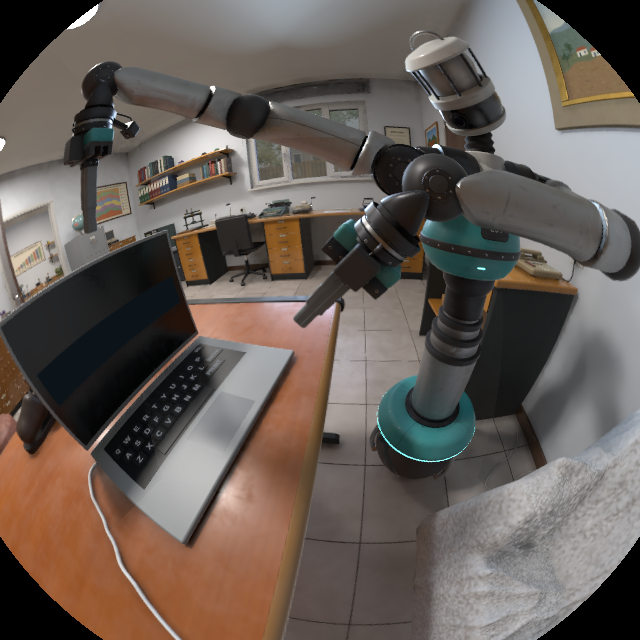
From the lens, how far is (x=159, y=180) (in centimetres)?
253.8

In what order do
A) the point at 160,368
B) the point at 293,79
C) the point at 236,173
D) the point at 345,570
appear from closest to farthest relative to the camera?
the point at 160,368
the point at 345,570
the point at 293,79
the point at 236,173

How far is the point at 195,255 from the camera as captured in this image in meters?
2.815

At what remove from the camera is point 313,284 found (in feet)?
8.765

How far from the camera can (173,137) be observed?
2.367 metres

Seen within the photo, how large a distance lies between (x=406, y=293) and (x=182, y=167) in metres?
3.632

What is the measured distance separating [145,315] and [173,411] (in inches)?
7.12

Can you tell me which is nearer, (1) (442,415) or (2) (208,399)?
(2) (208,399)

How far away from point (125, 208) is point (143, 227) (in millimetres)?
549

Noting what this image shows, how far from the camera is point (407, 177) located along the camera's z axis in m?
0.172

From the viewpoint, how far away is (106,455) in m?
0.207

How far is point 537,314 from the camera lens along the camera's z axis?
2.023 feet

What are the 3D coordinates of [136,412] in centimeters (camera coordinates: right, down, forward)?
(-31.5, 15.9, 29.0)

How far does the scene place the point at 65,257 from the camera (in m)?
1.815

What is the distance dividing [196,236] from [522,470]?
3.778 metres

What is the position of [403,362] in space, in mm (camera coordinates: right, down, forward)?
(544, 277, 1434)

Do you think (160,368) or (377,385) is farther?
(377,385)

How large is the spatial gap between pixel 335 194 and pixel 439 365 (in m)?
2.819

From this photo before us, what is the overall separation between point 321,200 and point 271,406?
9.845 ft

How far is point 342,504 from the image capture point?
0.727m

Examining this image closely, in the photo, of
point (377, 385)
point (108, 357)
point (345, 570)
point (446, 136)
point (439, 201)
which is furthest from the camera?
point (446, 136)

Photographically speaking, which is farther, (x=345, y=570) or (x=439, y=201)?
(x=345, y=570)

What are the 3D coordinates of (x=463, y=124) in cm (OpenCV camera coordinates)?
(25.2, -34.3, 24.9)
